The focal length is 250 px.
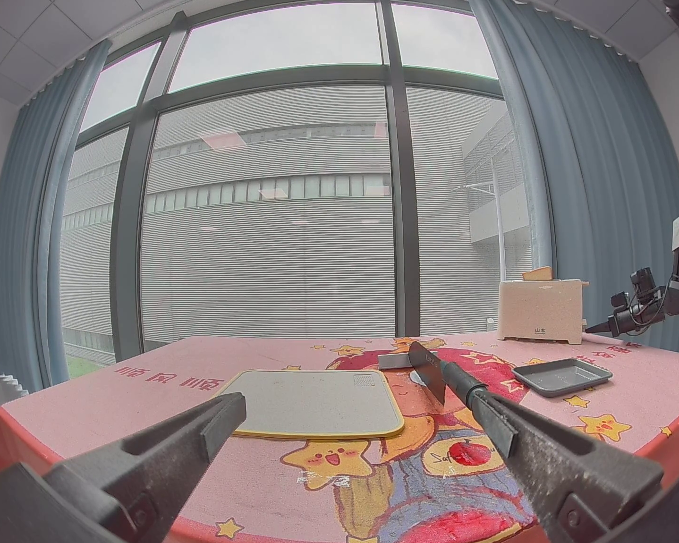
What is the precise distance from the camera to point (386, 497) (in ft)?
0.48

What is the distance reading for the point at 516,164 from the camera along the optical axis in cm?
103.8

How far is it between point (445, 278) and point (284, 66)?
145.0cm

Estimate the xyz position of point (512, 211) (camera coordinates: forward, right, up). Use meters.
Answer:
(1.035, 0.848, 0.300)

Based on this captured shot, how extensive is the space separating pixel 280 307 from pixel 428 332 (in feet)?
2.22

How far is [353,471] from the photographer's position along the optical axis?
7.09 inches

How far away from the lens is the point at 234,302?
3.660 ft

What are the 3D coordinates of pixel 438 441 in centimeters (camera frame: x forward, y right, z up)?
(21.1, 10.1, -17.6)

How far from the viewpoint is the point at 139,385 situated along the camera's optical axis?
316 millimetres

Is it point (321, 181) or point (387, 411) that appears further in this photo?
point (321, 181)

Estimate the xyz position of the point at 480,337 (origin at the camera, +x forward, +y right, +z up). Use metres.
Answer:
(0.600, 0.384, -0.182)

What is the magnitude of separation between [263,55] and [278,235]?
3.786ft

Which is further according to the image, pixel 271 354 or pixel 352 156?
pixel 352 156

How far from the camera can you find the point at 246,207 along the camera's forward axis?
112.7cm

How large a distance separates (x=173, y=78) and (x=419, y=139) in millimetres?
1664

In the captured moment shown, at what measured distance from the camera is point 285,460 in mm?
195

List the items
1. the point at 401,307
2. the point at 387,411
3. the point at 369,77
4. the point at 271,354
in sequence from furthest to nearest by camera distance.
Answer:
the point at 369,77
the point at 401,307
the point at 271,354
the point at 387,411

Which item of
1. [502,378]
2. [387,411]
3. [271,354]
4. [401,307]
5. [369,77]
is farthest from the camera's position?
[369,77]

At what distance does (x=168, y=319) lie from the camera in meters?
1.14

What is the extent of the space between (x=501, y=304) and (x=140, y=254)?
166.0cm

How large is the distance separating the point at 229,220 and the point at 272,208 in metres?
0.23

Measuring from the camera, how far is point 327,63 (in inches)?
44.58

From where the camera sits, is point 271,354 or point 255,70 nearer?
point 271,354
